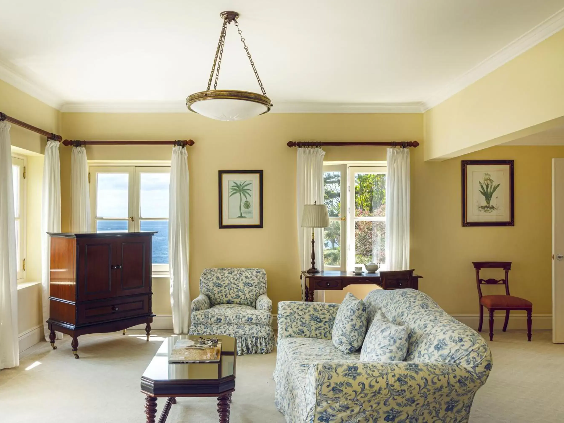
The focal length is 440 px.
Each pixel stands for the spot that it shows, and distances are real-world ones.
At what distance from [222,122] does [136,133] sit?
109cm

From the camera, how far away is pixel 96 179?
5.51m

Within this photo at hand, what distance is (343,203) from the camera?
5.57 m

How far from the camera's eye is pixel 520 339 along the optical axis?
16.8 ft

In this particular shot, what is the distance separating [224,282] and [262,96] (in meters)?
2.69

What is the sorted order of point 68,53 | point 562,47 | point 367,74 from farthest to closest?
point 367,74, point 68,53, point 562,47

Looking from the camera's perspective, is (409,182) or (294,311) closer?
(294,311)

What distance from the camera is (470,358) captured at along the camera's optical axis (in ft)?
7.14

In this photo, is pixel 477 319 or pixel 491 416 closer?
pixel 491 416

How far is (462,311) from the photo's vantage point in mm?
5581

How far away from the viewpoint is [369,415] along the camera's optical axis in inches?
82.1

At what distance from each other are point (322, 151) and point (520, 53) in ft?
7.82

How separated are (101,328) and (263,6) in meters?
3.48

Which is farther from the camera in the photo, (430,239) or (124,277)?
(430,239)

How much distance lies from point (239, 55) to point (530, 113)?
2368mm

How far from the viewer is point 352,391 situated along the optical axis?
2.06 m

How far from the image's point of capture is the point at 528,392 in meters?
3.60

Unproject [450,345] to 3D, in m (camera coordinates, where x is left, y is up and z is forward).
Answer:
(-0.88, -0.70, 2.29)

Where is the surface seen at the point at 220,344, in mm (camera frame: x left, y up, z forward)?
(451, -982, 3205)

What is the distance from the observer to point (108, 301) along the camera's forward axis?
4.55m

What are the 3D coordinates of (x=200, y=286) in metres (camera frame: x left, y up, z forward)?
(0.94, -0.86, 5.01)

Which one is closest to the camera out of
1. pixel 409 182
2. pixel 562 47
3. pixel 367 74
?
pixel 562 47

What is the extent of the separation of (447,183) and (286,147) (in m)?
2.11
